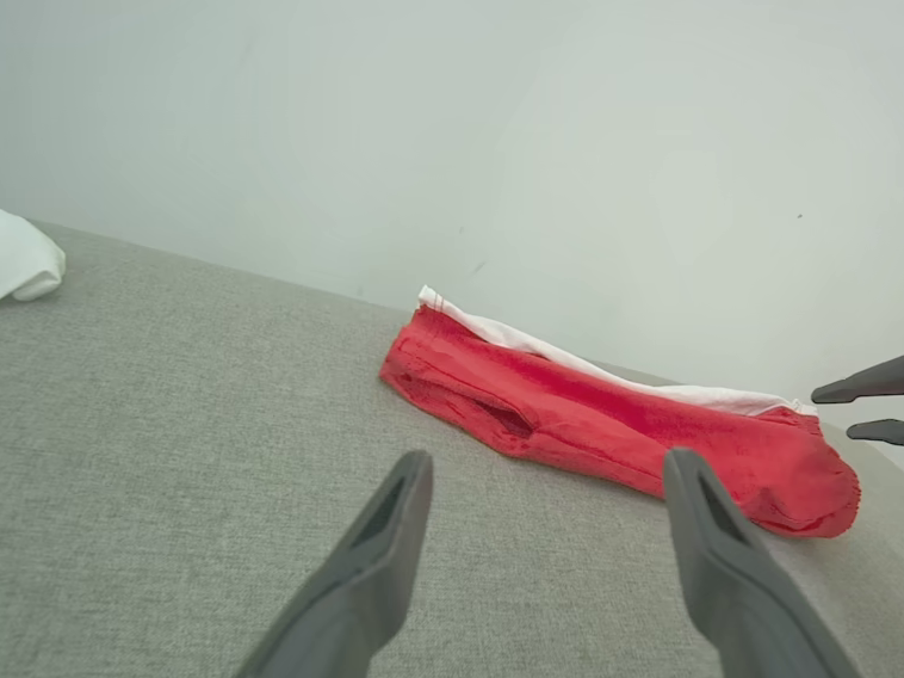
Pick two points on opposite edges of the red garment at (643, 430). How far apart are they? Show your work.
Physical size: about 28.2 cm
Edges: (387, 356), (859, 493)
Size in pixels = sqrt((859 - 387)^2 + (493 - 356)^2) = 491 px
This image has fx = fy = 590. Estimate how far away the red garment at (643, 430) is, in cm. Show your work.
Depth = focal length * physical size / size in pixels = 590 * 28.2 / 491 = 33.9 cm
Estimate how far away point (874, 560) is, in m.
0.379
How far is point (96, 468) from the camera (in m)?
0.204
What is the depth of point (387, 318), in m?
0.424
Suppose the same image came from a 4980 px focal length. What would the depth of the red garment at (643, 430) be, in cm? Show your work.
Depth = focal length * physical size / size in pixels = 4980 * 28.2 / 491 = 286.0 cm
